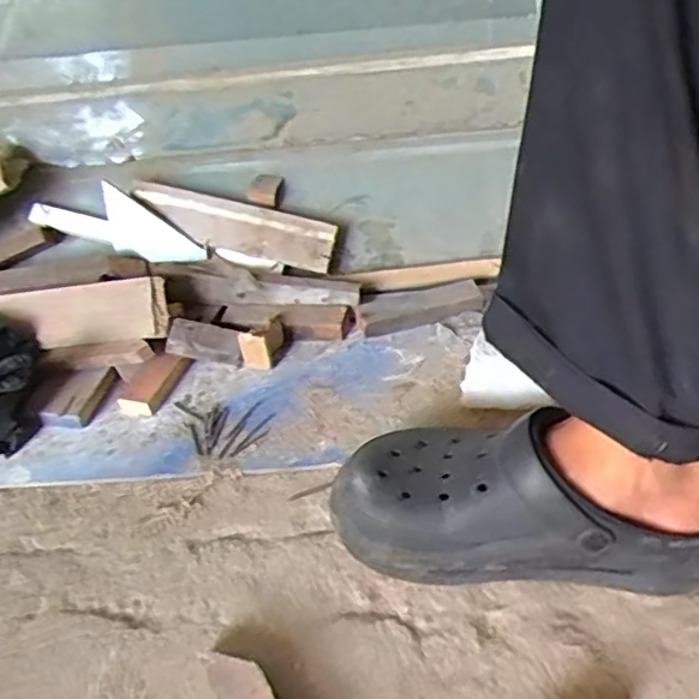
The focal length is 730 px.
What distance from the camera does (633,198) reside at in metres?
0.39

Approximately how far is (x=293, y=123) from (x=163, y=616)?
1.642ft

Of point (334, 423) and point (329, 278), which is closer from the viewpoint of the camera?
point (334, 423)

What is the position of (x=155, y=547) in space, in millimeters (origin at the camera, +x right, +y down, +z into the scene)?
(-151, 154, 568)

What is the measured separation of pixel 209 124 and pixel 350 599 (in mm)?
495

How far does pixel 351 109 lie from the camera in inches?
30.02

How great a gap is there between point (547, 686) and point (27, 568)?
39.1cm

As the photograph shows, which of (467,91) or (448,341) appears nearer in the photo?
(448,341)

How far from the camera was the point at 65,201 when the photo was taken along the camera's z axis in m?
0.76

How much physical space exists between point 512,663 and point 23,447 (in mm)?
441

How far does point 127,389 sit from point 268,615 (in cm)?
26.1

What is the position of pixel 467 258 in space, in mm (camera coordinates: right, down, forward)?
(122, -94, 756)

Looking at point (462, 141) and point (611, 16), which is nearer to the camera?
point (611, 16)

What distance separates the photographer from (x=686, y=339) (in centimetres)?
40.8

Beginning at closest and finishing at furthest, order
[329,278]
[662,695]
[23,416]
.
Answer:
[662,695], [23,416], [329,278]

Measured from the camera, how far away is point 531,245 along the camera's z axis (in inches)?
17.86

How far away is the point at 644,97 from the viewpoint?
36.8cm

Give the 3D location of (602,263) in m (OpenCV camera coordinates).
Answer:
(0.143, -0.049, 0.413)

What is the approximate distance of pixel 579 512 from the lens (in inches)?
18.09

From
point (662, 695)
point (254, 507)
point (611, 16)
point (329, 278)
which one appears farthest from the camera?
point (329, 278)

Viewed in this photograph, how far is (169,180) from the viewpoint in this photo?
748 mm

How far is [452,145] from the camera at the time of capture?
750 millimetres

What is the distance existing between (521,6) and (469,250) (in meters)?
0.27
